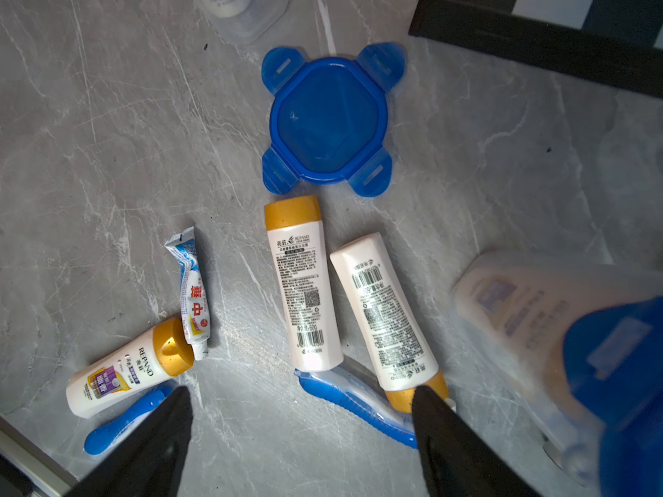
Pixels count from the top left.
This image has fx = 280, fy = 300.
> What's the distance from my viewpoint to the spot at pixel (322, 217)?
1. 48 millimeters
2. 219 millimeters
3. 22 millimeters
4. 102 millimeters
2
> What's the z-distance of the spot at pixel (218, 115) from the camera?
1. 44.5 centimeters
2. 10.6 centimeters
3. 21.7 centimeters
3
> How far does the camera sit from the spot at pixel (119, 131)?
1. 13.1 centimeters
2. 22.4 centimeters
2
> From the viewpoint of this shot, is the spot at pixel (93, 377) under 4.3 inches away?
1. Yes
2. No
2
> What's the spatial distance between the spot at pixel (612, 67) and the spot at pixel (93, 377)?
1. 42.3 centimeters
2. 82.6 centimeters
1
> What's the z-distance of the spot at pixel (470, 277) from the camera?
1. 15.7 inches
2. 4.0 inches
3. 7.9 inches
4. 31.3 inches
3
